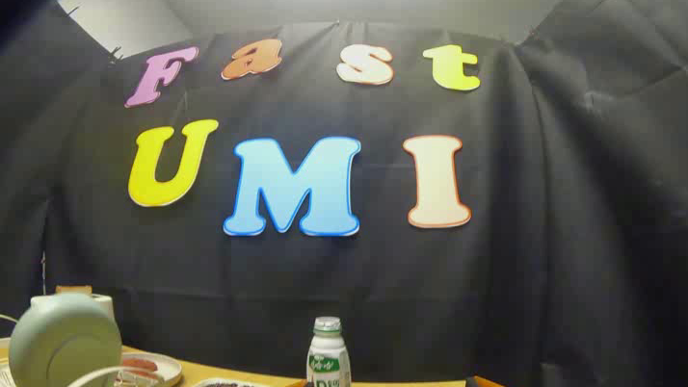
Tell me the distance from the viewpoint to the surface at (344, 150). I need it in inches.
33 inches

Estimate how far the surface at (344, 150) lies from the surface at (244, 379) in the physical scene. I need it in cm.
68 centimeters

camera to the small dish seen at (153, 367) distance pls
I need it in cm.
48 centimeters

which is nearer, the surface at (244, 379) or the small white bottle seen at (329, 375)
The small white bottle seen at (329, 375)

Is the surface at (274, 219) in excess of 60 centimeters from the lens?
Yep

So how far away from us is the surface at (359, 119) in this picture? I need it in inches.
35 inches

